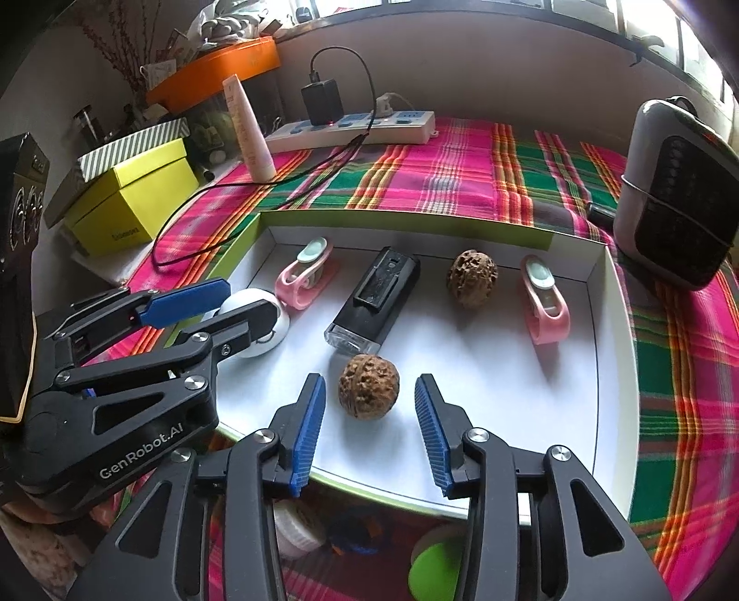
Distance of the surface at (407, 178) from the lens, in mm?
244 mm

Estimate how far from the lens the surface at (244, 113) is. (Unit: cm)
24.1 cm

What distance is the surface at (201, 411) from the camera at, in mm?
72 mm

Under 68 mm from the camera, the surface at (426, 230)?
No

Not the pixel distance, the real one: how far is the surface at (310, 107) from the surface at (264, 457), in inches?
16.5 in

